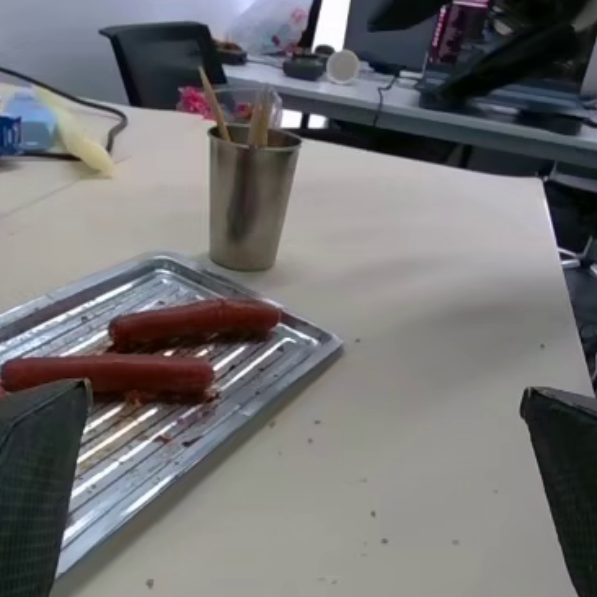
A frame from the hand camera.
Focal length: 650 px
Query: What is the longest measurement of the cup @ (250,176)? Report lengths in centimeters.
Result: 8.0cm
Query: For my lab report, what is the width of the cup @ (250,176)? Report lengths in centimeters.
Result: 5.1cm
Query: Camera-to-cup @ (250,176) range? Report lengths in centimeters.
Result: 41.1cm
